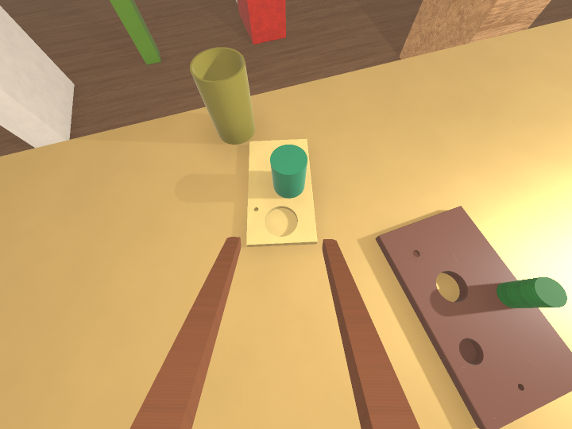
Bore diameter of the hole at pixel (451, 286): 2.8 centimeters
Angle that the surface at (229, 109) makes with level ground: 88 degrees
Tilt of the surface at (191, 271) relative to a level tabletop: 0 degrees
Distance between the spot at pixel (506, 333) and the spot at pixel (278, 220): 22.5 centimeters
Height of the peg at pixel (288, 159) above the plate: 4.6 centimeters
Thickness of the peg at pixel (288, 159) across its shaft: 3.6 centimeters
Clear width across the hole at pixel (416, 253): 0.7 centimeters
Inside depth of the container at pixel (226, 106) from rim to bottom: 8.1 centimeters
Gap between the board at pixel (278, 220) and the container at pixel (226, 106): 0.9 centimeters
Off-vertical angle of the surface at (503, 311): 90 degrees
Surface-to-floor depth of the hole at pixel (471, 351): 0.8 centimeters
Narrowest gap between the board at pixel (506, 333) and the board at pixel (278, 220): 6.3 centimeters
